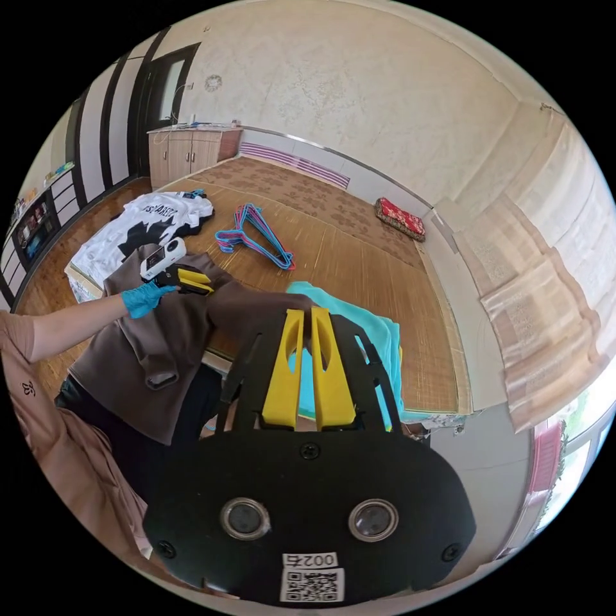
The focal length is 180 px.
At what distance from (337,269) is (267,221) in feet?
1.618

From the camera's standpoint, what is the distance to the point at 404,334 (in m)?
0.828

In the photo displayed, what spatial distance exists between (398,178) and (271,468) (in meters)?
2.407

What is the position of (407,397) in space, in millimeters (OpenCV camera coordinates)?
(410, 357, 642)

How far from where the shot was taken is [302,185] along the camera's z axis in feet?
4.847

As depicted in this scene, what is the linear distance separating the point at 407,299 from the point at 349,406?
3.639 feet

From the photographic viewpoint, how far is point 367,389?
2.68 inches

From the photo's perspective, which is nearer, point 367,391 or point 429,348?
point 367,391

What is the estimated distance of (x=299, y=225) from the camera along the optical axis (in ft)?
3.391

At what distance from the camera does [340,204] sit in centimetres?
147.7

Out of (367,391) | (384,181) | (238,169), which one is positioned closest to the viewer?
(367,391)

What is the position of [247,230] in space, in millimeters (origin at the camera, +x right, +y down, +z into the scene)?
(-323, -418, 832)

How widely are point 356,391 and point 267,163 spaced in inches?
94.40

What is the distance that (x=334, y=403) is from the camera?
65 millimetres

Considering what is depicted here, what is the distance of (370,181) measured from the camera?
5.452 ft

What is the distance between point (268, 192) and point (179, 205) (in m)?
0.680

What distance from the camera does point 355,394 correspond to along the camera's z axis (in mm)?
67

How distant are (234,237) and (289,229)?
1.194 feet

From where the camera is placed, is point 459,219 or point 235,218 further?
point 459,219

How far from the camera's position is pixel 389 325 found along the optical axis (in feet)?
1.433

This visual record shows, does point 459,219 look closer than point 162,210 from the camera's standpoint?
No

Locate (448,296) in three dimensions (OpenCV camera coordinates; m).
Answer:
(1.135, -0.134, 1.213)

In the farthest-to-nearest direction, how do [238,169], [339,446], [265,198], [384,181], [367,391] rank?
[384,181], [238,169], [265,198], [367,391], [339,446]
